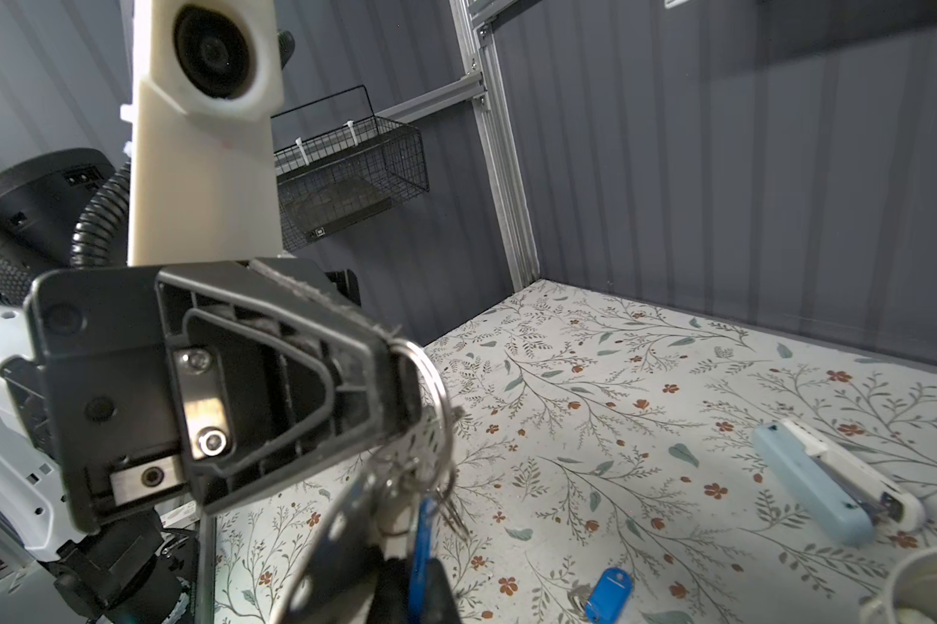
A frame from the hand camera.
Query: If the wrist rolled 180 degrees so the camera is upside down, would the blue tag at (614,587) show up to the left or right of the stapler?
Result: right
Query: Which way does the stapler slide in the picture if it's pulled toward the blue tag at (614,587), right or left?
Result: left
